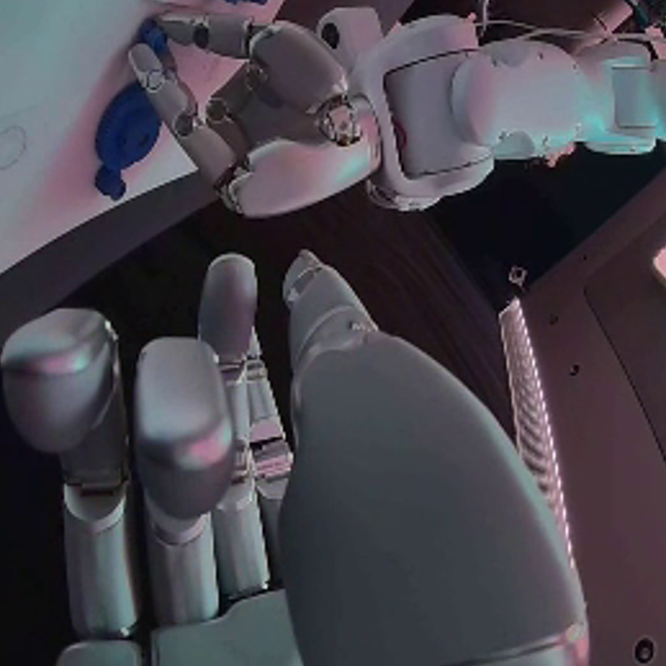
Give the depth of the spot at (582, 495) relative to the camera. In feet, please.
4.8

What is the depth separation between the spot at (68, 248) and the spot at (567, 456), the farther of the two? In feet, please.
4.6

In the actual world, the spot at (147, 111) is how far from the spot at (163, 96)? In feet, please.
0.2

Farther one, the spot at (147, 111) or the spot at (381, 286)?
spot at (381, 286)

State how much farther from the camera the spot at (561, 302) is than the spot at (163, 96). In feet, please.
7.4

